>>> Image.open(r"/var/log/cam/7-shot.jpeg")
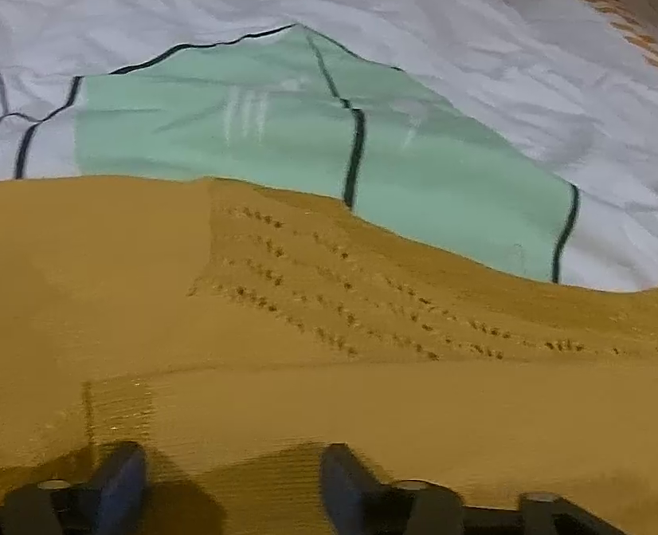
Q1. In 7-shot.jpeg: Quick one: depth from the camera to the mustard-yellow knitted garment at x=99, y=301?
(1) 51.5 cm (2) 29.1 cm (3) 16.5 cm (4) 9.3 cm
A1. (3)

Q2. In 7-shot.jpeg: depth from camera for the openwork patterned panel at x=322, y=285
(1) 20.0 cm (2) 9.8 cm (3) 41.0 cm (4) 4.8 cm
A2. (1)

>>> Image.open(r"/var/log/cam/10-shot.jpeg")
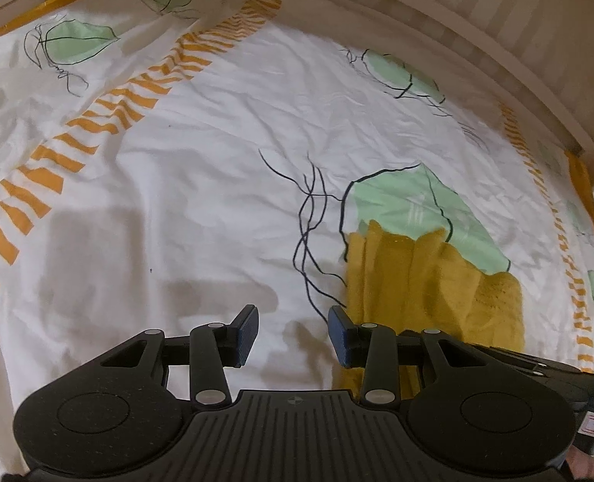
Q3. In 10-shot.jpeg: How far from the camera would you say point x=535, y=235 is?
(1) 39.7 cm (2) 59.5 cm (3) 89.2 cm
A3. (1)

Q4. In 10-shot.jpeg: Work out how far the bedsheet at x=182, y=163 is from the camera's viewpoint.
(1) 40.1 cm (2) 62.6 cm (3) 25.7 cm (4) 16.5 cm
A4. (3)

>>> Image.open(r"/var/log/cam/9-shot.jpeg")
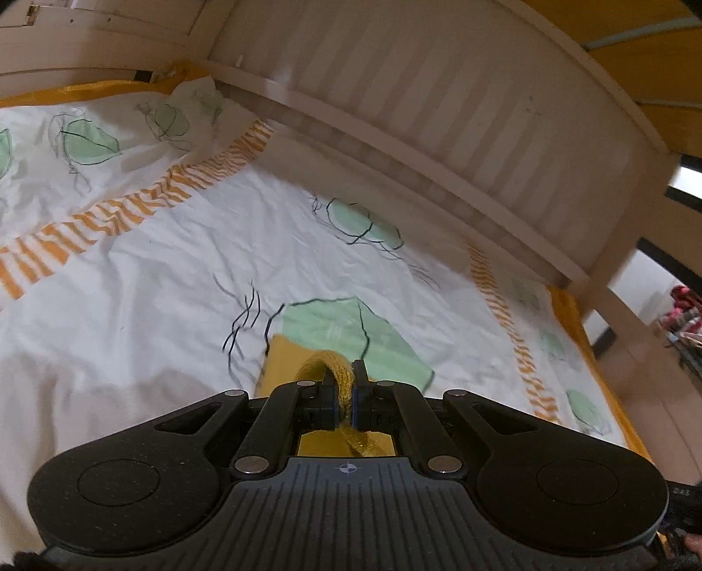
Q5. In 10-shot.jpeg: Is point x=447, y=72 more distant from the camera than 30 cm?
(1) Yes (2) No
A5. (1)

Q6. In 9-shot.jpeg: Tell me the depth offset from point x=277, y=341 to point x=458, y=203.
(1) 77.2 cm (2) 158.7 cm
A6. (1)

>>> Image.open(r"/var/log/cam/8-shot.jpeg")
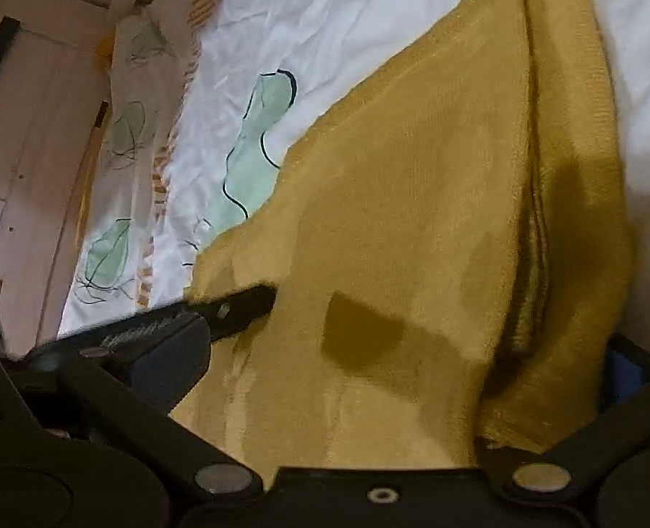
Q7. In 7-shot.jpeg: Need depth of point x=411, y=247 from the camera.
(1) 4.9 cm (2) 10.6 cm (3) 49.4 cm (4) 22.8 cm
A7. (4)

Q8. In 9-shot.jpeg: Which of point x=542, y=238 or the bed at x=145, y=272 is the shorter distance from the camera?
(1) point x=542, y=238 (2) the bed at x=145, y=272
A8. (2)

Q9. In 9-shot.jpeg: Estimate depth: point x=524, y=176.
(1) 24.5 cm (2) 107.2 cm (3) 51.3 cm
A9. (2)

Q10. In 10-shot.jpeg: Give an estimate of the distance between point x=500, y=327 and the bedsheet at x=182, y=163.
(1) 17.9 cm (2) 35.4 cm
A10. (2)

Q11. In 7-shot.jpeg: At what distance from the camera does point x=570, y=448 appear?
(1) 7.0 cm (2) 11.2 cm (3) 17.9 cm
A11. (3)

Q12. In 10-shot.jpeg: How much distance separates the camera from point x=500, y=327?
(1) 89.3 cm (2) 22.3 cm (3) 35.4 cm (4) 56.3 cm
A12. (2)

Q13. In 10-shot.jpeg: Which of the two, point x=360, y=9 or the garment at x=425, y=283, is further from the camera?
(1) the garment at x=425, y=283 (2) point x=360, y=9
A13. (2)

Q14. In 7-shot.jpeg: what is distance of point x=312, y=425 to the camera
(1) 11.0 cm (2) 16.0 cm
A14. (2)

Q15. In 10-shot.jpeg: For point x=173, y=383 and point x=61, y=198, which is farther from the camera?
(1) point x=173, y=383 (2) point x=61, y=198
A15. (2)

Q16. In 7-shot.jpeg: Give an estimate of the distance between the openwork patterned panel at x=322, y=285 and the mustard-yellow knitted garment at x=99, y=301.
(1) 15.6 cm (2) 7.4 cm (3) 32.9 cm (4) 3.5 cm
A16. (2)

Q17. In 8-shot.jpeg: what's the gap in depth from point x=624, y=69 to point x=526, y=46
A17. 2.1 cm

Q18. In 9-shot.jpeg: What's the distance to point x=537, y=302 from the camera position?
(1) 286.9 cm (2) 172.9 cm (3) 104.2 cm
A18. (3)

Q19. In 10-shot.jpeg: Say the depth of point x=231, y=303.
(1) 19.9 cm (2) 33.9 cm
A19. (1)

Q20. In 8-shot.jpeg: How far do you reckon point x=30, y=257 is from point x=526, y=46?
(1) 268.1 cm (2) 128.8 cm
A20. (2)

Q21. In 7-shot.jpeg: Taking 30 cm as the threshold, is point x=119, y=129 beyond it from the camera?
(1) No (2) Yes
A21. (1)

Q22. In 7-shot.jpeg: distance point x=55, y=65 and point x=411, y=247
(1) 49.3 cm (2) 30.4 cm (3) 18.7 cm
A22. (3)

